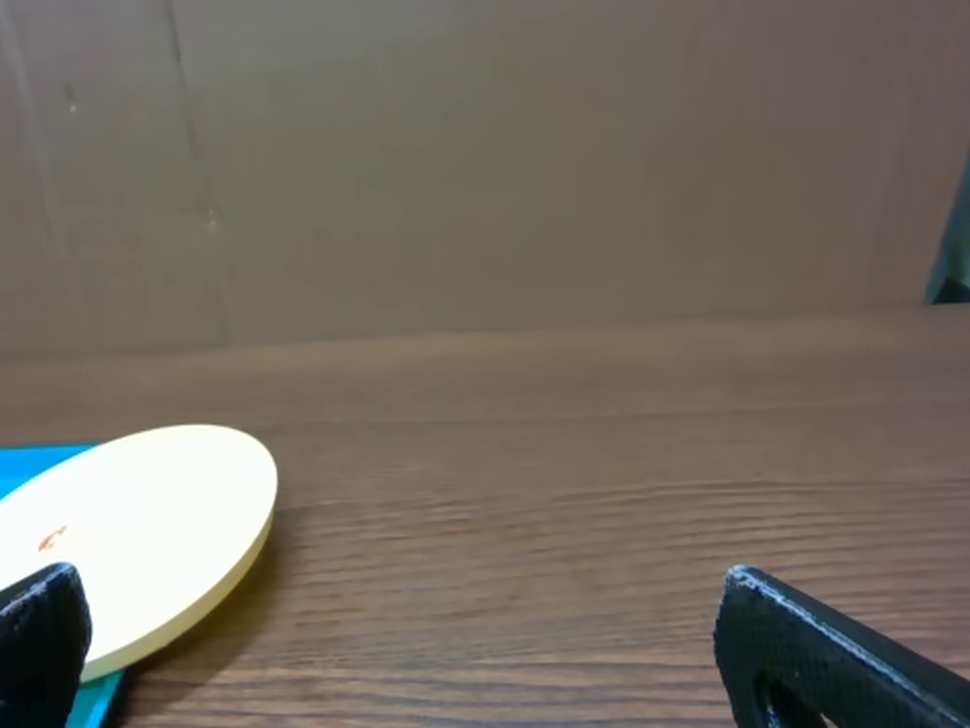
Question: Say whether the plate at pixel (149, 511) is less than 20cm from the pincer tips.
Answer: No.

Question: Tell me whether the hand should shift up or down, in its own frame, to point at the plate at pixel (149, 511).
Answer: Down.

